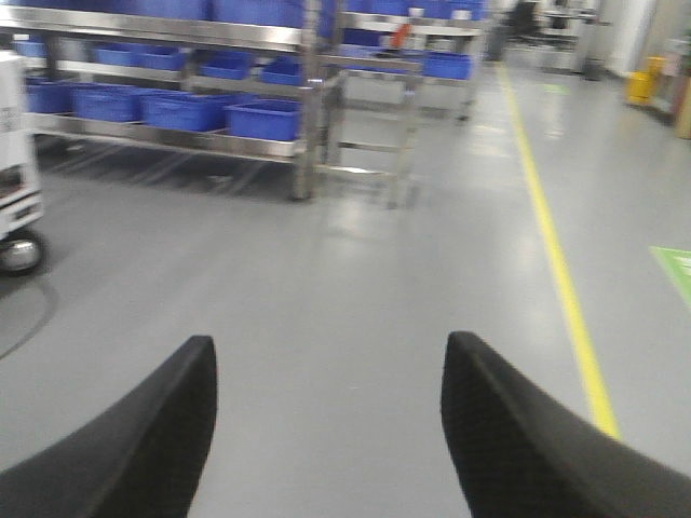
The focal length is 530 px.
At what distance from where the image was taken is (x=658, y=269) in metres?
2.458

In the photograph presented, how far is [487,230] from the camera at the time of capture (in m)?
2.760

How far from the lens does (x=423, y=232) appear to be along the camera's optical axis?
2686 millimetres

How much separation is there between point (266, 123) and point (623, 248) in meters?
1.879

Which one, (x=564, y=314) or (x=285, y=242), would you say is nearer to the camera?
(x=564, y=314)

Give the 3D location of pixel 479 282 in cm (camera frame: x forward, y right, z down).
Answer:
(225.1, 61.1, 19.6)

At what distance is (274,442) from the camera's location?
4.550ft

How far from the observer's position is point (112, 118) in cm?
294.8

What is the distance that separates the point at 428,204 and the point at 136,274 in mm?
1637

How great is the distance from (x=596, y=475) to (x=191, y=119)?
2917 millimetres

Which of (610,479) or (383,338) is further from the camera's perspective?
(383,338)

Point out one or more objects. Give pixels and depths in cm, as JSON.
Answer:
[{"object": "green floor marking", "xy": [675, 270], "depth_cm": 245.7}]

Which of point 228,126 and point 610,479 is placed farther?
point 228,126

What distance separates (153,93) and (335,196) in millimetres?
1137

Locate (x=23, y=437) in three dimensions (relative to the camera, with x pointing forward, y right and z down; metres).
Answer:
(1.357, -0.788, 0.511)

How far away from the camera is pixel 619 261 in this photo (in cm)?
250.7

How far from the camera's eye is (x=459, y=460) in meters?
0.110

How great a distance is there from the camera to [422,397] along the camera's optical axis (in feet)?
5.191
